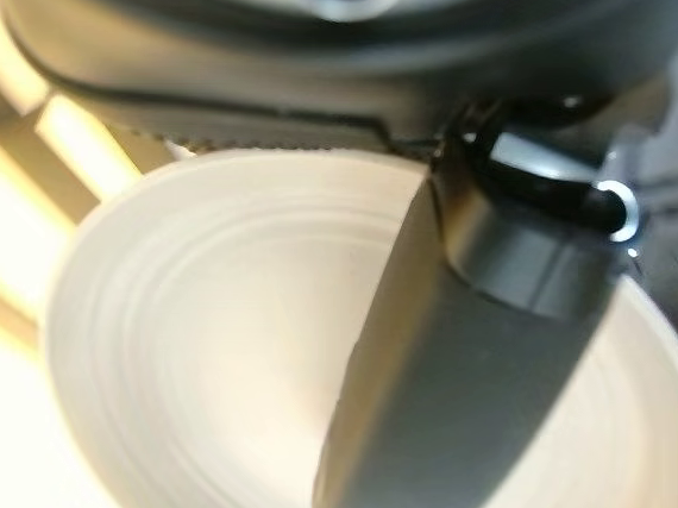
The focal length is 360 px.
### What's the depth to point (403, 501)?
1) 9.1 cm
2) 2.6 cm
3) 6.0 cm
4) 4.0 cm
3) 6.0 cm

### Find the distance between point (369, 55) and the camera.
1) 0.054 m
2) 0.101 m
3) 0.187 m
1) 0.054 m

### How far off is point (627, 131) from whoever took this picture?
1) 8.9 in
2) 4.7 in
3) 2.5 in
3) 2.5 in

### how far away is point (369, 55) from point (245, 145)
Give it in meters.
0.031 m.

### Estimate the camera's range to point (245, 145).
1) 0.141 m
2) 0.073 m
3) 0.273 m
2) 0.073 m

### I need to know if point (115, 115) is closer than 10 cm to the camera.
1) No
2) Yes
2) Yes

